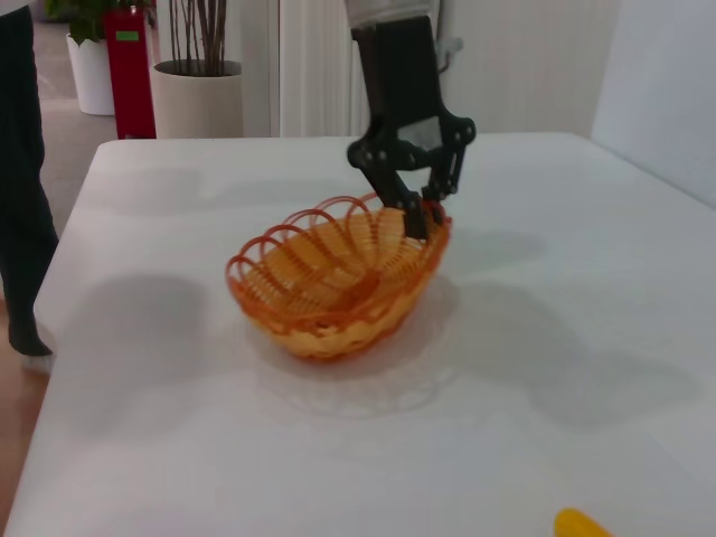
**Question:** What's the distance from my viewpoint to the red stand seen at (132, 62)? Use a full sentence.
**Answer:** In this image, the depth of the red stand seen at (132, 62) is roughly 314.5 centimeters.

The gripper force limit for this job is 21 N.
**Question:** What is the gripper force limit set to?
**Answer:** The gripper force limit is 21 N.

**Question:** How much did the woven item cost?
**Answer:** Can't tell from the photo.

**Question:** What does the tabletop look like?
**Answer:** It is a smooth, plain white surface.

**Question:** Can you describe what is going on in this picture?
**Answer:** A dark robotic gripper is holding the rim of an orange woven basket, which is tilted over a white table. Potted plants and a red object stand in the background, and part of something yellow shows at the bottom edge. A person's dark-clothed leg seems to be visible on the left.

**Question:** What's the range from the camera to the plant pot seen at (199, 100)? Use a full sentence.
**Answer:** The distance between the lens and the plant pot seen at (199, 100) is 224.7 centimeters.

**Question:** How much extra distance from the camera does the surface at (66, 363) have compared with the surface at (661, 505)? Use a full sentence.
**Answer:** In this image, the surface at (66, 363) is behind the surface at (661, 505) by roughly 8.0 centimeters.

